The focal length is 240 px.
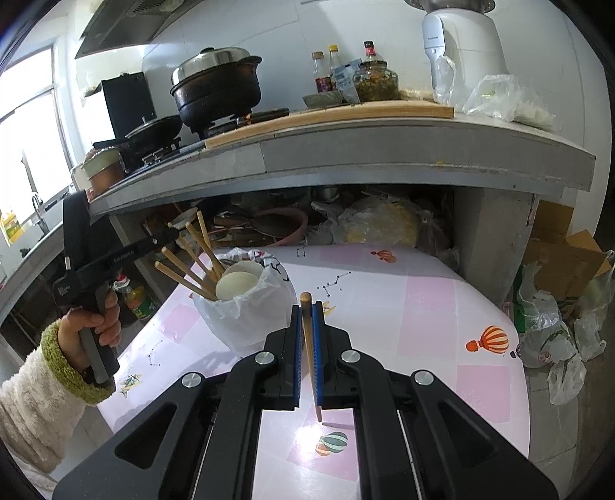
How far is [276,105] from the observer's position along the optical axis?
0.813 meters

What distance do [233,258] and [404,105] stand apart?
1.072ft

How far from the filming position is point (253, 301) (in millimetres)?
256

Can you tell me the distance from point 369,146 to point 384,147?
0.83 inches

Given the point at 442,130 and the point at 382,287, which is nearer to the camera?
the point at 442,130

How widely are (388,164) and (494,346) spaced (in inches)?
13.28

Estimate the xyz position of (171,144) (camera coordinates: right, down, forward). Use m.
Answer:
(-0.570, -0.470, 0.815)

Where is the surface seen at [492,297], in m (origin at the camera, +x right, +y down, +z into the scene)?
(0.434, 0.100, 0.415)

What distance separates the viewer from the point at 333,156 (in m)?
0.333

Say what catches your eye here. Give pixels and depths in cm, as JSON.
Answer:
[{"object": "container", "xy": [246, 304], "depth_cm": 25.3}, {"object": "concrete counter", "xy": [384, 154], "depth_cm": 30.2}, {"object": "cutting board", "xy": [331, 115], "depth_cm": 30.9}, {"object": "pale bowl", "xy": [236, 285], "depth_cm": 25.9}, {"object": "pink patterned table", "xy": [434, 323], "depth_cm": 34.1}]

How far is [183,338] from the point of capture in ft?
1.408

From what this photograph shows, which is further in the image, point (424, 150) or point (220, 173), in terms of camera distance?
point (220, 173)

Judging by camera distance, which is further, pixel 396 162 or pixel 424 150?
pixel 396 162

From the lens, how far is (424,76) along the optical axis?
557mm

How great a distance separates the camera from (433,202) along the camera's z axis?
2.080 ft

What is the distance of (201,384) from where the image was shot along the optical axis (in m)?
0.059

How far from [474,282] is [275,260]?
1.397 ft

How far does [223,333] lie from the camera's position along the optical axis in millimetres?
267
